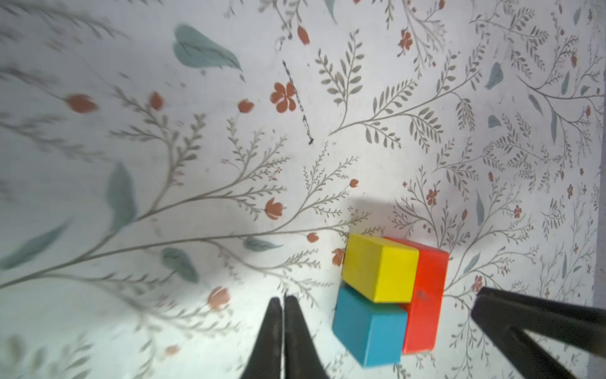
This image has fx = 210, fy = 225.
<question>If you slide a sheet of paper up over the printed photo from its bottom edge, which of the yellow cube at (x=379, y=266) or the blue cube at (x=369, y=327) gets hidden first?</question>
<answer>the blue cube</answer>
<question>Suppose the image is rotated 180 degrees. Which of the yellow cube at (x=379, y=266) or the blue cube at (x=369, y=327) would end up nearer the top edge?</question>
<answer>the blue cube</answer>
